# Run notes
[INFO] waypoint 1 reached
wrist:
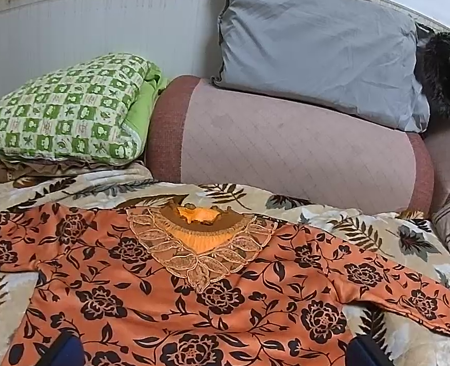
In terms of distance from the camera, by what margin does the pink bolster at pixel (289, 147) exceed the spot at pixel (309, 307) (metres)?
That's about 0.317 m.
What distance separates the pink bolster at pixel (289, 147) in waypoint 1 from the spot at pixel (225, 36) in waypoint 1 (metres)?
Looks like 0.357 m.
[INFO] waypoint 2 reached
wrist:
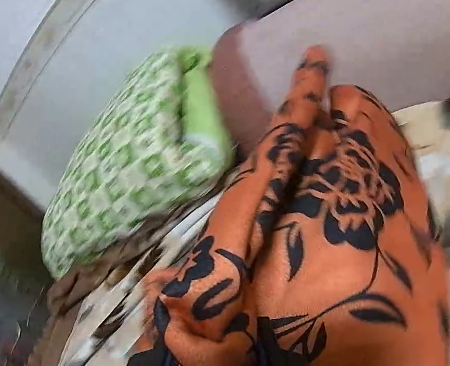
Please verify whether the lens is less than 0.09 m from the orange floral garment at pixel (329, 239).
no
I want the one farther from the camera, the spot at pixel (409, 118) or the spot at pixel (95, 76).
Probably the spot at pixel (95, 76).
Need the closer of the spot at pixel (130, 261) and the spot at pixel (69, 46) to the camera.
The spot at pixel (130, 261) is in front.
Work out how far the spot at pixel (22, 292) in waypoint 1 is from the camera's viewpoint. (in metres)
0.384 m or so.
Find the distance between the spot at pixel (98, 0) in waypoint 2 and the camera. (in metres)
Its depth is about 0.669 m.
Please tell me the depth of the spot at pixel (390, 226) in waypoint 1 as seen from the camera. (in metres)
Roughly 0.708 m from the viewpoint.
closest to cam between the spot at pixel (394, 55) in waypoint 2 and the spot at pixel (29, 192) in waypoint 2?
The spot at pixel (394, 55) in waypoint 2.
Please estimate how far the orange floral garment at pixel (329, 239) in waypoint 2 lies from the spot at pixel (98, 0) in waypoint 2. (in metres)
Around 0.823 m, point to point.
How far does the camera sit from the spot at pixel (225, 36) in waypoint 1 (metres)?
The spot at pixel (225, 36) in waypoint 1 sits about 0.809 m away.
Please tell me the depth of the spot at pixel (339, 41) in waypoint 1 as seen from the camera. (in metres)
0.774 m or so.
